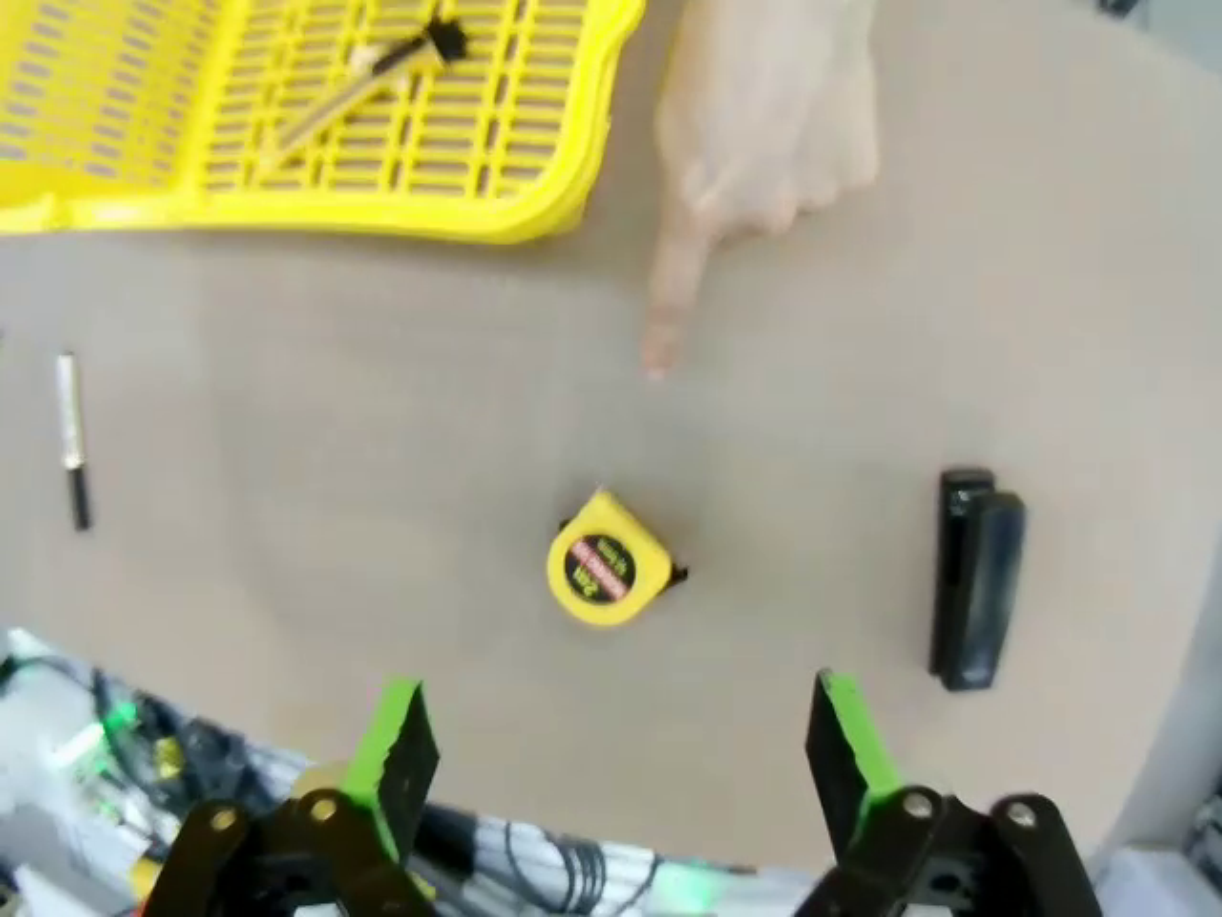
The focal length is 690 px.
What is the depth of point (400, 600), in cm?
40.1
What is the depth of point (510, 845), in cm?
57.8
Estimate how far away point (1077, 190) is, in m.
0.320
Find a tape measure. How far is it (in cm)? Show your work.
Location: (608, 568)
Endpoints: (567, 609), (646, 529)
Span in the image = sqrt((646 - 567)**2 + (609 - 529)**2) = 112 px
Real span ~ 6.1 cm
Depth = focal length * real span / span in the image = 690 * 6.1 / 112 = 37.6 cm
